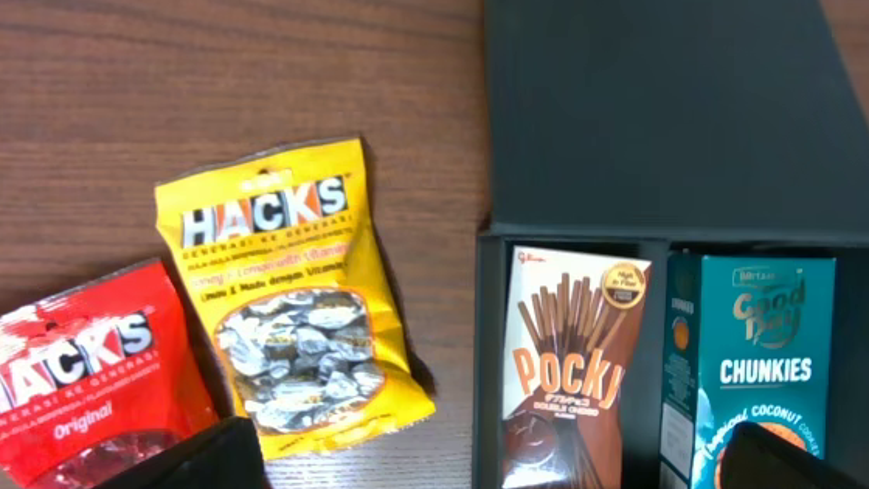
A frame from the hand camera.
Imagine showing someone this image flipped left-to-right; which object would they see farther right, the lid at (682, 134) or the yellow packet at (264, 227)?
The yellow packet.

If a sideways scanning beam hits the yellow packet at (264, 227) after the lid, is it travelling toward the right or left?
Left.

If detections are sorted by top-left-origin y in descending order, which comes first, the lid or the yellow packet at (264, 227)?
The yellow packet.

